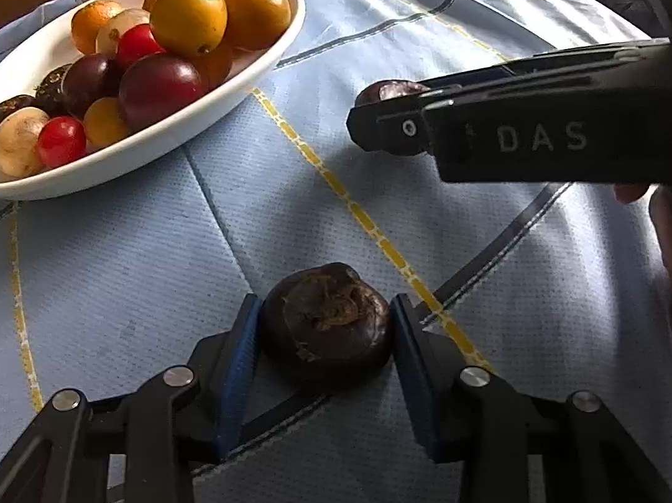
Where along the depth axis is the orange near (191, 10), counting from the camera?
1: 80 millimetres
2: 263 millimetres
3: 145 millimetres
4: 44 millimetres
3
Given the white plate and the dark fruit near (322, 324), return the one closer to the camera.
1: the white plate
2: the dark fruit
2
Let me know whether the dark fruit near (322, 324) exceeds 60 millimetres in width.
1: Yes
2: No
2
